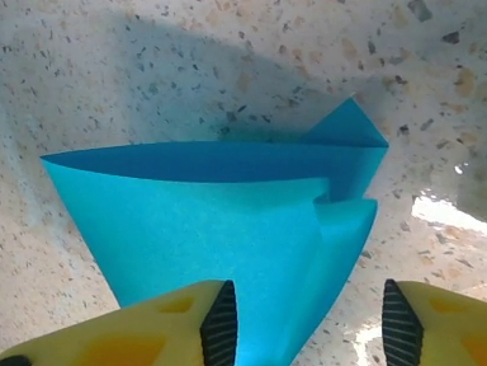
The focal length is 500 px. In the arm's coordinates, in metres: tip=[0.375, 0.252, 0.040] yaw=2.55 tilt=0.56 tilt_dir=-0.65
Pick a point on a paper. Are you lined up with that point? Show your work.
Paper: at (225, 216)
Where the gripper would land: (369, 231)
Offset right in the image: about -0.028 m
Offset up in the image: about 0.005 m
Image right, in the arm's axes = (cos(yaw), sin(yaw)) = (cos(2.55), sin(2.55)) = (-0.830, 0.558)
Image up, in the arm's axes = (-sin(yaw), cos(yaw)) = (-0.558, -0.830)
Move = offset right * image right + offset up * image up = -0.028 * (-0.830, 0.558) + 0.005 * (-0.558, -0.830) = (0.020, -0.020) m
Goal = tip + move = (0.375, 0.252) + (0.020, -0.020) = (0.395, 0.232) m
Distance to move = sqrt(0.020^2 + (-0.020)^2) = 0.028 m
Lined up (within 0.02 m)? 0.028 >= 0.02, so no
